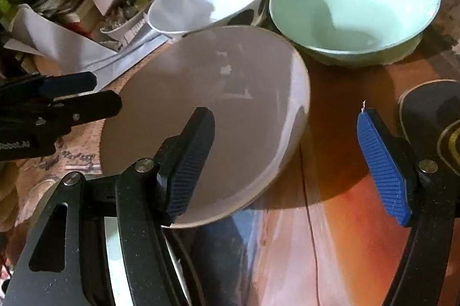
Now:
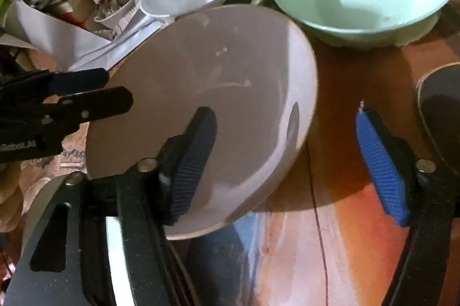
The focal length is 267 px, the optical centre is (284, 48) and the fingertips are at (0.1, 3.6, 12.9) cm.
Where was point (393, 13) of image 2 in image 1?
[381, 35]
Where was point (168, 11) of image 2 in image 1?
[174, 28]
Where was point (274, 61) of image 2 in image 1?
[273, 76]
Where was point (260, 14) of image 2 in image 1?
[260, 35]
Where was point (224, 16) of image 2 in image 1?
[227, 35]
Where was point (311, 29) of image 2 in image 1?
[305, 50]
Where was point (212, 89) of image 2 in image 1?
[215, 101]
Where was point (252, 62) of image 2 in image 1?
[253, 77]
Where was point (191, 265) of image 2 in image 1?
[194, 258]
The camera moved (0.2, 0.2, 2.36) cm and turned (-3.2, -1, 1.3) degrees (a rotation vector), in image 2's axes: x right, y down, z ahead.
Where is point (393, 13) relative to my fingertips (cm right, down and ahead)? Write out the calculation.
Same point in image 1: (381, 35)
Lens distortion: small
Corrected for the turn = (381, 35) rotated by (3.2, 1, -1.3) degrees = (386, 18)
Disparity in x = 386 - 393 = -7 px, too small to triangulate
Depth ≈ 20.5 cm
Right of the camera ≈ 9.0 cm
Down from the camera ≈ -2.8 cm
Offset = (right, down, depth) - fingertips = (9.0, -2.8, 20.5) - (0.1, 3.6, 12.9) = (8.9, -6.4, 7.6) cm
Between the fingers? no
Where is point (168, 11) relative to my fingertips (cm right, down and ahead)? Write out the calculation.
Same point in image 1: (174, 28)
Lens distortion: too large to triangulate
Depth ≈ 27.3 cm
Right of the camera ≈ -12.9 cm
Down from the camera ≈ -4.0 cm
Offset = (right, down, depth) - fingertips = (-12.9, -4.0, 27.3) - (0.1, 3.6, 12.9) = (-13.0, -7.6, 14.4) cm
Between the fingers? no
